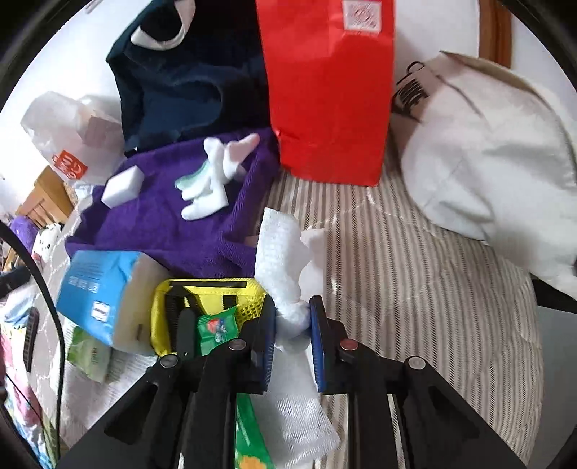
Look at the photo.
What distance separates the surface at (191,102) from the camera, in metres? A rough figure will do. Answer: 0.32 m.
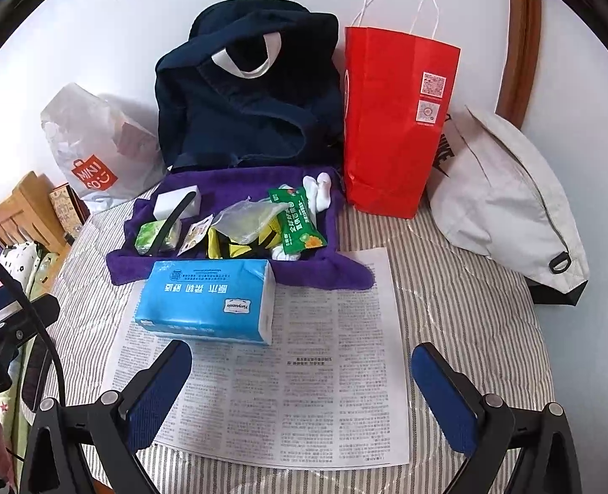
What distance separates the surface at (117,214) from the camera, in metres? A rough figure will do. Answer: 0.47 m.
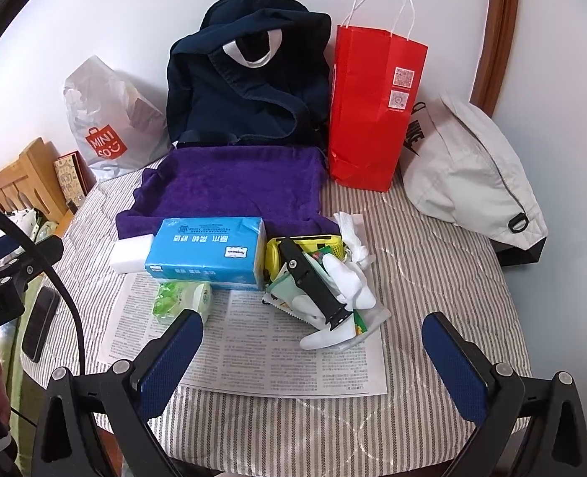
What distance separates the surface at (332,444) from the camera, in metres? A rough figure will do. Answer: 0.21 m.
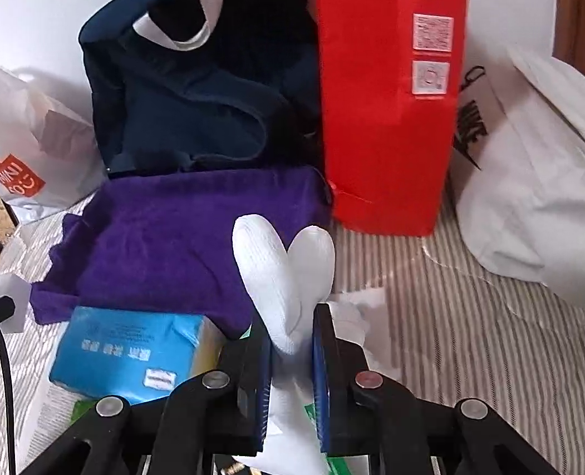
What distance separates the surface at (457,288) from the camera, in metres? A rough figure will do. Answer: 0.31 m.
